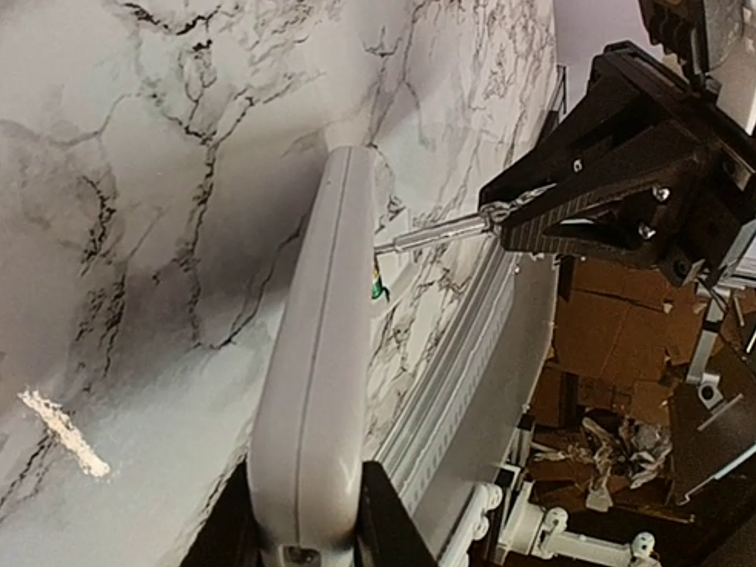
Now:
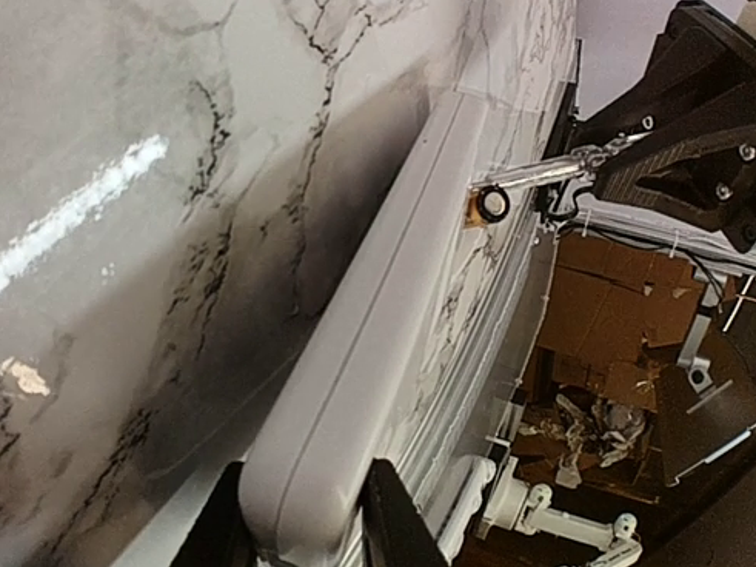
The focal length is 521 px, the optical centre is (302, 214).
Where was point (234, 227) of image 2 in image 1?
[127, 277]
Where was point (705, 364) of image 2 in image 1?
[715, 379]
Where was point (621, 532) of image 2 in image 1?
[639, 551]
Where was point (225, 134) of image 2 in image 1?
[111, 211]
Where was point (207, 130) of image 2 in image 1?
[95, 209]
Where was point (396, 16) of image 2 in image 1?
[284, 91]
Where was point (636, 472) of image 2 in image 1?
[668, 492]
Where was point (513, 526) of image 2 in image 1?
[530, 550]
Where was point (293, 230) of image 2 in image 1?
[186, 277]
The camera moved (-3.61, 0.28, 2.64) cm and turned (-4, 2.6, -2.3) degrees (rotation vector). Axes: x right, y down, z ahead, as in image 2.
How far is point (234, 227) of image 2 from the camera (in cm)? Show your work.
In image 1: (127, 277)
Lens distortion: small
Without the rotation = (127, 277) rotated by (4, -2.6, 2.3) degrees = (100, 233)
Disparity in x = 100 − 234 = -134 px
Pixels from centre = 100 − 302 = -202 px
Depth = (focal length × move right − pixels from centre × move ahead) / disparity = (521 × (-3.61) − (-202) × 2.64) / (-134) = (-1880.81 − (-533.28)) / (-134) = -1347.53 / (-134) = 10.1 cm
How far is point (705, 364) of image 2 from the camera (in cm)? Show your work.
In image 1: (715, 379)
Lens distortion: too large to triangulate
Estimated depth ≈ 69.4 cm
